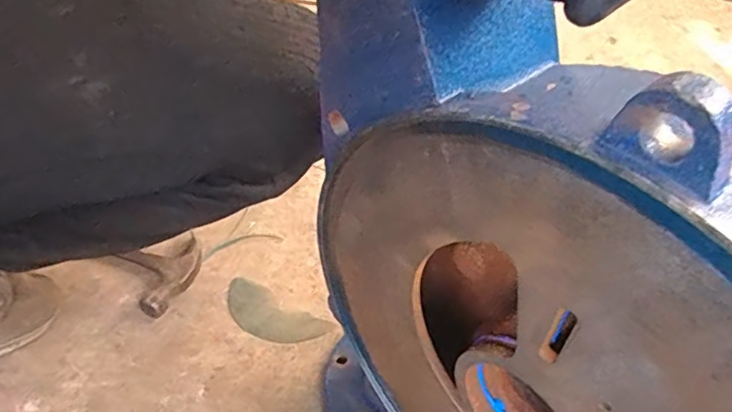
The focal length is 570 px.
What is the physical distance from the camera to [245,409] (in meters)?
0.629

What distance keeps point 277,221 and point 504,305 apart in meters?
0.408

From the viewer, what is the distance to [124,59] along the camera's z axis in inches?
16.84

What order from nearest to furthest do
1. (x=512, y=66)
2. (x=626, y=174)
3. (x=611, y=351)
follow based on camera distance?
(x=626, y=174) < (x=611, y=351) < (x=512, y=66)

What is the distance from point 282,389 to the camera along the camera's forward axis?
64.7 cm

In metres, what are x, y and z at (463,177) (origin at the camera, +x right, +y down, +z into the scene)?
(0.054, -0.015, 0.310)

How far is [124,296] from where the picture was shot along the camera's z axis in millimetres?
731

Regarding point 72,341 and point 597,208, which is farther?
point 72,341

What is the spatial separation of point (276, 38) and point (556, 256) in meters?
0.303

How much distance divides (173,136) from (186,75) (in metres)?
0.048

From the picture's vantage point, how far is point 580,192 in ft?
0.827

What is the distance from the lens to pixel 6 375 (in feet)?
2.146

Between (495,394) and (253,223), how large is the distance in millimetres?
488

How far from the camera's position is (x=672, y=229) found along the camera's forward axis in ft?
0.739

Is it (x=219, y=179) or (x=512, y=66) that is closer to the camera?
(x=512, y=66)

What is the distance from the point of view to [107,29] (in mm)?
431

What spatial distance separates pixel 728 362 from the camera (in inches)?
9.24

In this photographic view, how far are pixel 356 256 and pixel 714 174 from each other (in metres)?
0.284

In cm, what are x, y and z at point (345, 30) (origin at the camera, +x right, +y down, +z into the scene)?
(-1.2, -10.2, 33.5)

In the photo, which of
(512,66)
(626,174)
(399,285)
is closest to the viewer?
(626,174)

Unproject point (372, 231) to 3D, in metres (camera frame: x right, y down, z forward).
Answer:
(0.005, 0.019, 0.413)

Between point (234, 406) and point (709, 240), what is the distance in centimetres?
54.3

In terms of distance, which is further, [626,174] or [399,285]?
[399,285]
